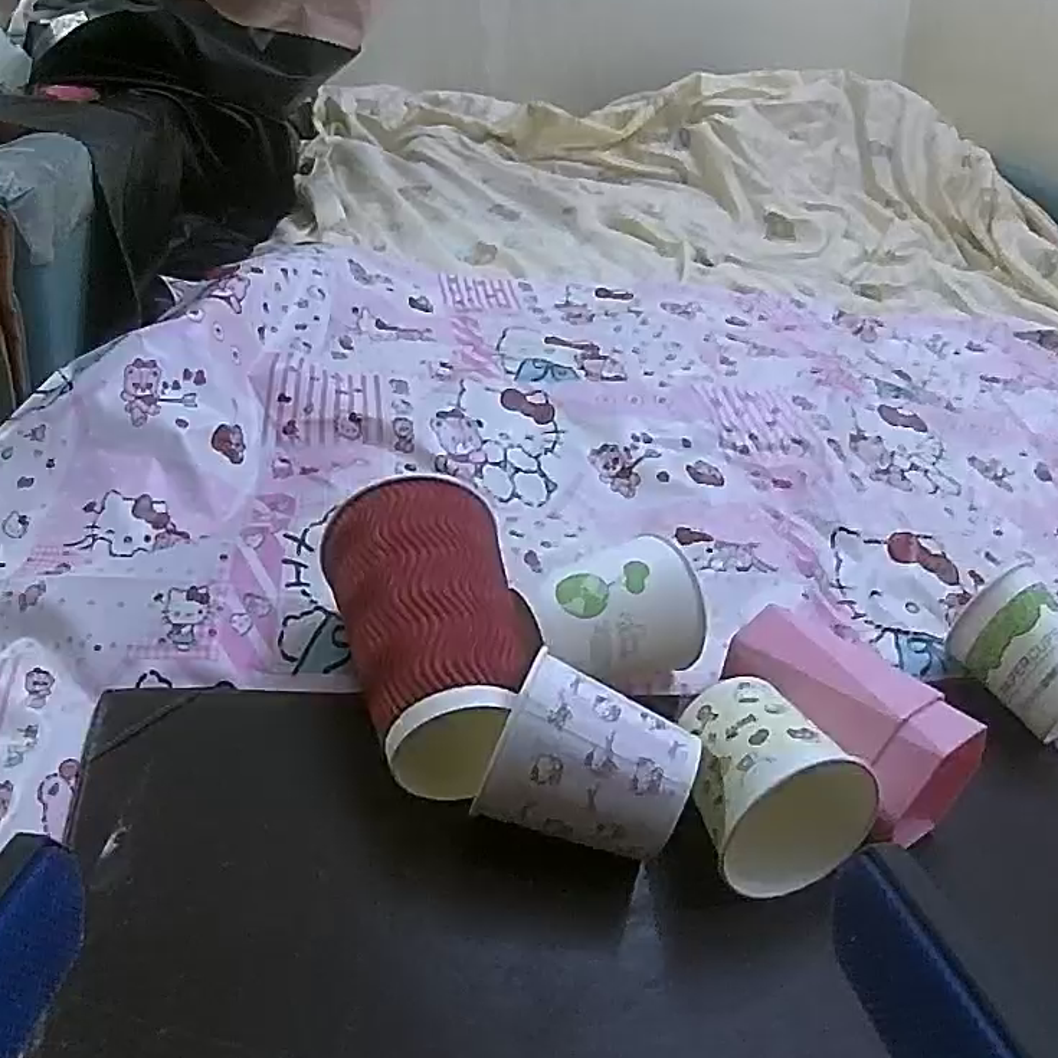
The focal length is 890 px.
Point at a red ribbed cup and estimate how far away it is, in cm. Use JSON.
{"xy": [413, 569], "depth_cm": 36.5}
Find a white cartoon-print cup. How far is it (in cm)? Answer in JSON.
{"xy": [789, 802], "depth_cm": 30.3}
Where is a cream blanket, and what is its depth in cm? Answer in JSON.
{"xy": [828, 184], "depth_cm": 133.2}
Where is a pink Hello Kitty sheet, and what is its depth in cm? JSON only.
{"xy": [852, 471], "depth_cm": 61.4}
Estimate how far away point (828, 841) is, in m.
0.32
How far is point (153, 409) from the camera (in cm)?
52.1
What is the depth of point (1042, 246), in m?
1.08
